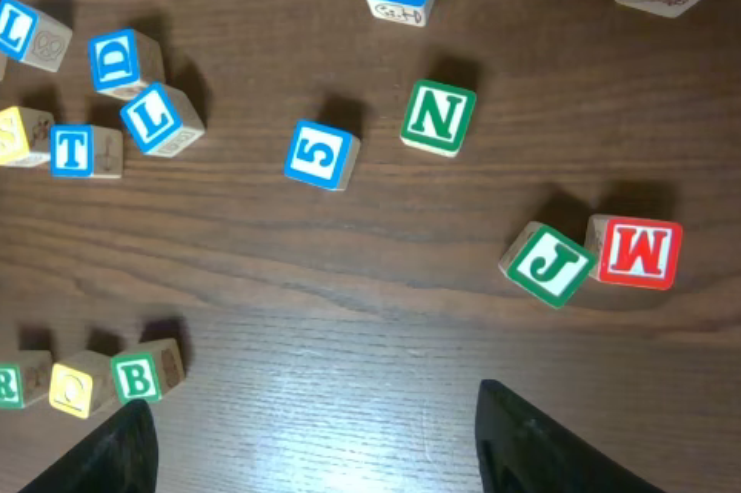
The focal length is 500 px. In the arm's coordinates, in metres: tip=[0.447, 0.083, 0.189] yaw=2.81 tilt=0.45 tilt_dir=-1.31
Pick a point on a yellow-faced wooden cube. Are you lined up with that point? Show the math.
Yellow-faced wooden cube: pixel (14, 128)
Going straight down, the gripper lands at: (393, 290)
Gap right in the image: about -0.230 m
Gap up in the image: about 0.096 m
Image right, in the arm's axes = (cos(yaw), sin(yaw)) = (cos(2.81), sin(2.81)) = (-0.946, 0.326)
Image up, in the arm's axes = (-sin(yaw), cos(yaw)) = (-0.326, -0.946)
Move = gap right * image right + gap up * image up = -0.230 * (-0.946, 0.326) + 0.096 * (-0.326, -0.946) = (0.186, -0.166) m
Target = tip + move = (0.447, 0.083) + (0.186, -0.166) = (0.633, -0.083) m
Distance to move = sqrt(0.186^2 + (-0.166)^2) = 0.249 m
Lined up (within 0.02 m)? 0.249 >= 0.02, so no
